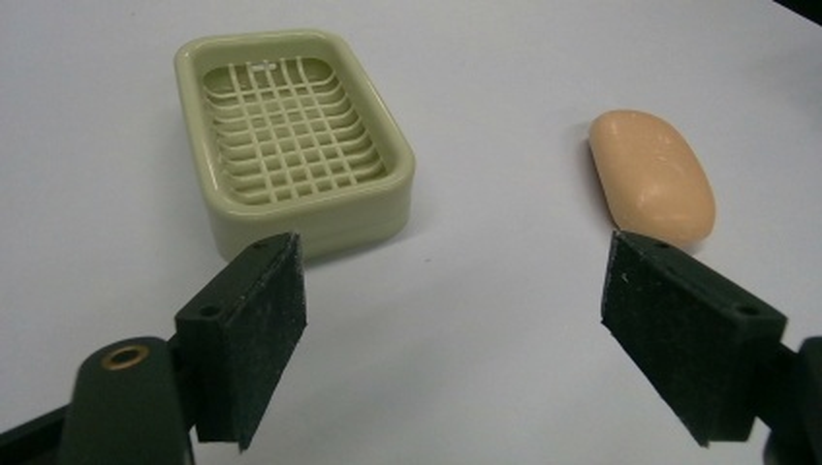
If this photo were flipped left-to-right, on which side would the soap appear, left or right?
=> left
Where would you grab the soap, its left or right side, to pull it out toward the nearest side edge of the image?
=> right
